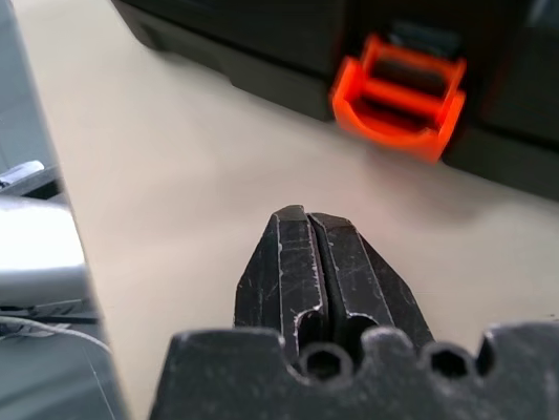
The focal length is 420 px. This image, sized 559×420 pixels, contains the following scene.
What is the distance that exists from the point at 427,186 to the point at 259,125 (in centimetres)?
5.7

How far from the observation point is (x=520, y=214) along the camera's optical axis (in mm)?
111

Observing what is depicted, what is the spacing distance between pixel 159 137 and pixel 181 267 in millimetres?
48

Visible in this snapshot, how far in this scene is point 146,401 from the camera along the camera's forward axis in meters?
0.109

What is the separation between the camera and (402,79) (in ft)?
0.334

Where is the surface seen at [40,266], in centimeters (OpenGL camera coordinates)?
(-18.3, -4.3, -31.8)

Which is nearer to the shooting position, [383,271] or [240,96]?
[383,271]

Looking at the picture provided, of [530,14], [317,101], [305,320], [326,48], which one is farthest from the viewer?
[317,101]

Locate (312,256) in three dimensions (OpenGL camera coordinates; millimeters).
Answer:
(6, -8, -71)

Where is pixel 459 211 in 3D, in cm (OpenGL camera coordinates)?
(4.9, 0.0, -11.3)

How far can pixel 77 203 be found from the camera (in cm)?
13.6

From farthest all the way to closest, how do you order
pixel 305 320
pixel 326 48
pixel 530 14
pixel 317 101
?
pixel 317 101, pixel 326 48, pixel 530 14, pixel 305 320

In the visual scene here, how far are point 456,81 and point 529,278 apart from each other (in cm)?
5.2

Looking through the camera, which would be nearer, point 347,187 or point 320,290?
point 320,290

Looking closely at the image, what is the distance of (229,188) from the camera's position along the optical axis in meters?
0.130

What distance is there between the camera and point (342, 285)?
2.61 inches

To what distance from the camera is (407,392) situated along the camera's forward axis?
0.159 feet

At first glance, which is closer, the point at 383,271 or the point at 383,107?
the point at 383,271

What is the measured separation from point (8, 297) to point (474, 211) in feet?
1.096

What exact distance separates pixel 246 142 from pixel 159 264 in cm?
4.7

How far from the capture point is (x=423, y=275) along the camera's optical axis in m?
0.107

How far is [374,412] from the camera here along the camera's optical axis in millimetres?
46

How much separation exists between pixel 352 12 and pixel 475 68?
0.104 feet
